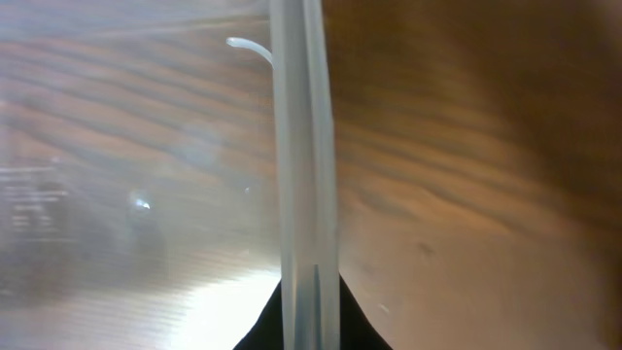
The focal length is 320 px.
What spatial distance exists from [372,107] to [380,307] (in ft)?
0.41

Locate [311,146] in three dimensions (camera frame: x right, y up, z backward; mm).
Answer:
(2, 17, -192)

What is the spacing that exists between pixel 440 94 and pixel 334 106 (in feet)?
0.21

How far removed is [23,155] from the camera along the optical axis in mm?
187

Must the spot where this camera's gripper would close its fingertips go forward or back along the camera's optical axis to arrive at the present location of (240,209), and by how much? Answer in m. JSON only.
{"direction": "forward", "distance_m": 0.098}

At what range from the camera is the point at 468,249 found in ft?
0.65

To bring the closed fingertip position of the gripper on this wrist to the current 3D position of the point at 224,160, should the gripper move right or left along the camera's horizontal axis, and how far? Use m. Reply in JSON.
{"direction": "left", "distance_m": 0.050}

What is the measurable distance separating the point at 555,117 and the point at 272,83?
0.572 ft

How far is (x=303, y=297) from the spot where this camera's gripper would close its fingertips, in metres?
0.11

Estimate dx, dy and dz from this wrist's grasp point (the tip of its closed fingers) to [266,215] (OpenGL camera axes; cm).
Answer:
(-2.5, 0.9, -9.8)

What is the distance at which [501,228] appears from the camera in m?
0.20

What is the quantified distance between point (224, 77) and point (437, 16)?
0.430 feet

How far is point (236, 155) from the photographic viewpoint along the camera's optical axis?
0.623ft

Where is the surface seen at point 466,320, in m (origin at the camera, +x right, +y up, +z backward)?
(0.102, -0.094, -0.201)

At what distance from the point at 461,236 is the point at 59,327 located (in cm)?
25.8

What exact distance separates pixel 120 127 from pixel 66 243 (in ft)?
0.26

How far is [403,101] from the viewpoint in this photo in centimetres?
18.9

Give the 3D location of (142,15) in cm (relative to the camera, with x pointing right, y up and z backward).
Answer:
(-9.6, 9.2, -18.2)

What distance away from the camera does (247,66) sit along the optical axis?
18.6 centimetres

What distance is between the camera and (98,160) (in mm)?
188

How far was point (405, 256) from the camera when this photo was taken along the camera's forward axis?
7.76 inches

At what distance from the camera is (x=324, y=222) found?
19.5cm
